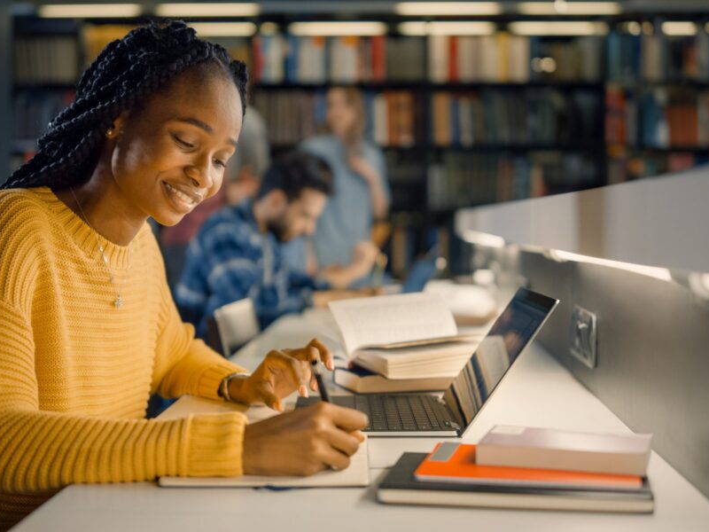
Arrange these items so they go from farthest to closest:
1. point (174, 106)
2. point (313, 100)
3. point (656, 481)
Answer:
point (313, 100), point (174, 106), point (656, 481)

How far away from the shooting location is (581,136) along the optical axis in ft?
14.8

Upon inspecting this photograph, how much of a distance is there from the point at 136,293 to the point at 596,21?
398 centimetres

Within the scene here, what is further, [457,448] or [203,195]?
[203,195]

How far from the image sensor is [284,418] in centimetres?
86

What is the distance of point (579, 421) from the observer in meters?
1.12

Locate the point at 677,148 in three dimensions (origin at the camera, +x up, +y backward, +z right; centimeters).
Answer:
(68, -456, 186)

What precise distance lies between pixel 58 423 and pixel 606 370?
800 millimetres

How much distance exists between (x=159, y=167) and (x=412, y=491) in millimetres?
587

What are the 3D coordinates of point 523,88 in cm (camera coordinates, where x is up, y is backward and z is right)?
(103, -457, 97)

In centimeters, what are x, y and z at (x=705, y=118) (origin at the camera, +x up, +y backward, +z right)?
(84, -450, 200)

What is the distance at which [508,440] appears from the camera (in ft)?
2.68

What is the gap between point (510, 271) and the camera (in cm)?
252

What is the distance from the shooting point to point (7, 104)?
13.0 ft

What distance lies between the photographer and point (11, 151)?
14.0ft

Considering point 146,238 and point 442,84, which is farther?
point 442,84

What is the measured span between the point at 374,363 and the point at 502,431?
477 mm

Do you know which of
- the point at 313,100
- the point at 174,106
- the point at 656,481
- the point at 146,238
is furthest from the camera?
the point at 313,100

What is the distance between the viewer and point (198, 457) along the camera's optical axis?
0.85 m

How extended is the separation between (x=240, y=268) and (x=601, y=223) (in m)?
2.04

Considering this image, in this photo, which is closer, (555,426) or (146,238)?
(555,426)

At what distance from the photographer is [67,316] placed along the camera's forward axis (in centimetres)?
110

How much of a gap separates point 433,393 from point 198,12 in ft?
12.3
